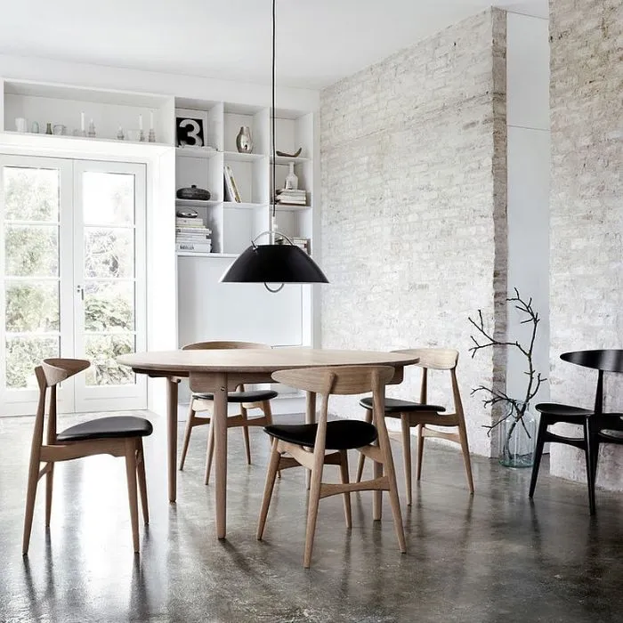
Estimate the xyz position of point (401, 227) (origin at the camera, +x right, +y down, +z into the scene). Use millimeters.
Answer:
(732, -682, 6699)

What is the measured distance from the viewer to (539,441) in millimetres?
4617

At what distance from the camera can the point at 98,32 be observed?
6188 mm

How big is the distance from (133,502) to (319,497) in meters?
0.81

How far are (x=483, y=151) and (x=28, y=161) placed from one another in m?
4.10

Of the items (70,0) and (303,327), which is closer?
(70,0)

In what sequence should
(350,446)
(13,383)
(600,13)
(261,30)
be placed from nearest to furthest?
(350,446) → (600,13) → (261,30) → (13,383)

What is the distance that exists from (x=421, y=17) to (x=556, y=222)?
1.89 metres

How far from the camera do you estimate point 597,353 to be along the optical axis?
4.62 meters

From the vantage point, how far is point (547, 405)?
4715 millimetres

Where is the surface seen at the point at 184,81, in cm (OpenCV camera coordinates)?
(-113, -205, 736)

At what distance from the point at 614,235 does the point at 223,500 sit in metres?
2.65

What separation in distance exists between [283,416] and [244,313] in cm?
104

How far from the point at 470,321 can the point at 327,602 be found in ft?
10.8

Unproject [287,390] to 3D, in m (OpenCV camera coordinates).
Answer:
(-0.23, 0.77, 8.04)

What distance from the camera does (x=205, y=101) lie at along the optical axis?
743 centimetres

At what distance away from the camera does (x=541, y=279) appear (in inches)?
232

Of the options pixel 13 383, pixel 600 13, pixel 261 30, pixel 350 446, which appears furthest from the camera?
pixel 13 383

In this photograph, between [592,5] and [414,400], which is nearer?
[592,5]

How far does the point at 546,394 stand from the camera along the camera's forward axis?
608 centimetres

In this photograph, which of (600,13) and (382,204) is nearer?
(600,13)

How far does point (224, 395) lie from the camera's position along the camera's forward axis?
3.81 meters

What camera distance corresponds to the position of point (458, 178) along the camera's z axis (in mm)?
6016
